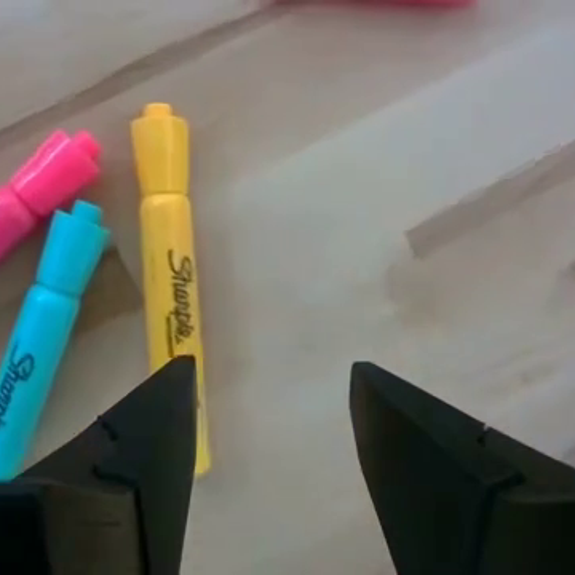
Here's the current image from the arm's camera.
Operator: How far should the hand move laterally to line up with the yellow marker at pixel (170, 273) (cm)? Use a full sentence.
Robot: I need to move sideways to line up with the yellow marker at pixel (170, 273), and the move is 3.0 centimeters left.
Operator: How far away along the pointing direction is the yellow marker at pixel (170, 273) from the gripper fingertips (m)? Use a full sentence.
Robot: The approach-axis offset between the TCP and the yellow marker at pixel (170, 273) is 0.056 meters.
